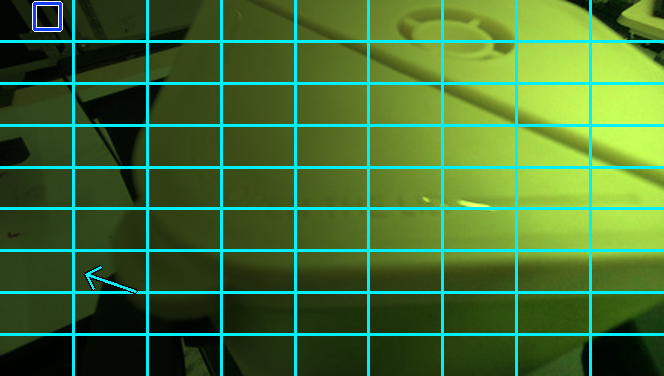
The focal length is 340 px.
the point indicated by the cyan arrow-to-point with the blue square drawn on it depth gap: 1.071m
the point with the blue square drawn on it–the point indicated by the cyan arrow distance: 1.618m
